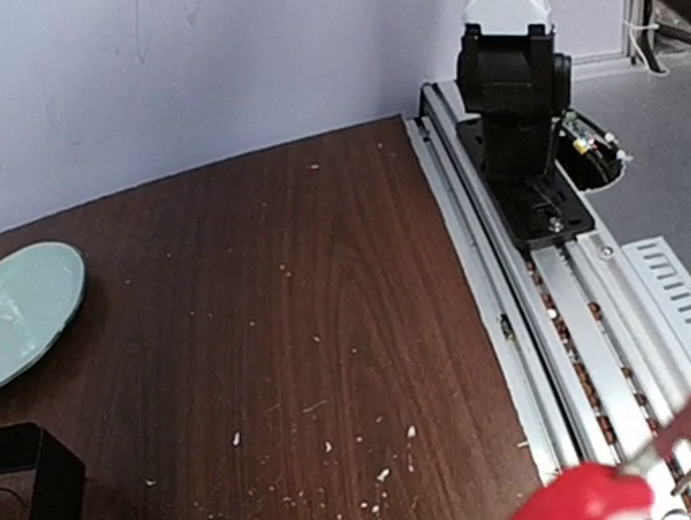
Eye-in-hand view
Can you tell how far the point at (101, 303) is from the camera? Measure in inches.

The point at (101, 303) has a depth from the camera of 18.8 in.

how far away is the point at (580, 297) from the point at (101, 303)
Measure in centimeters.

The Euclidean distance from the point at (101, 303) to the point at (580, 297) measures 41.5 cm.

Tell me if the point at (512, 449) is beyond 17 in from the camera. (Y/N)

N

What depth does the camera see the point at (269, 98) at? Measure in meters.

The distance from the camera to the point at (269, 98) is 0.629 m.

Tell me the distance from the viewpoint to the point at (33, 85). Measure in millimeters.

The depth of the point at (33, 85) is 575 mm.

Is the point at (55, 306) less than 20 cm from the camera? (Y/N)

N

